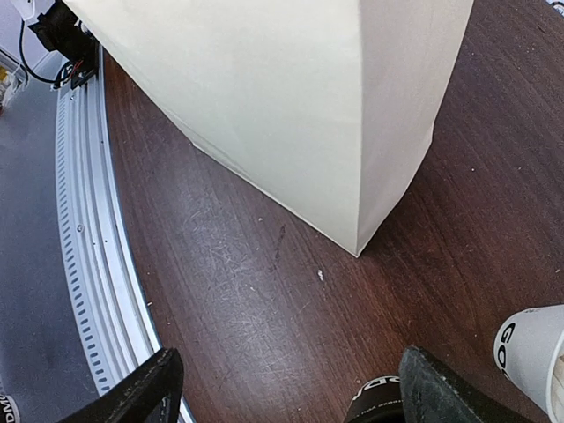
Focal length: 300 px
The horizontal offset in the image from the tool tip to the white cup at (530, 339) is 16.2 cm to the right.
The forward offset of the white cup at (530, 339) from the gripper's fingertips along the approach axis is 3.2 cm.
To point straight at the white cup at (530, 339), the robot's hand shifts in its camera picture down.
